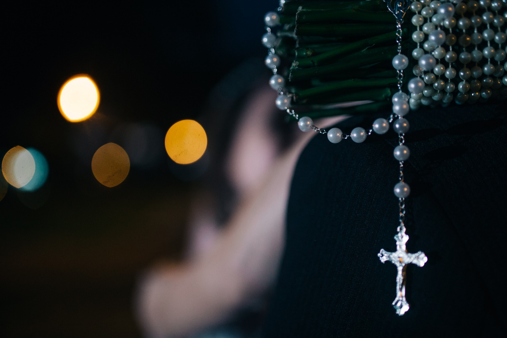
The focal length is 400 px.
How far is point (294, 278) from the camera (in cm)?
20.7
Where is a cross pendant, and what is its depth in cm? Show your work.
Position in the image: (401, 267)
Edges: (400, 314), (402, 225)
Size in the image = √((402 - 400)² + (314 - 225)²) = 89 px
Physical size ≈ 4.1 cm
Depth = focal length × physical size / size in the image = 400 × 4.1 / 89 = 18.4 cm
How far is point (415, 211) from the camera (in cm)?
18.4
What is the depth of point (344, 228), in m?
0.196
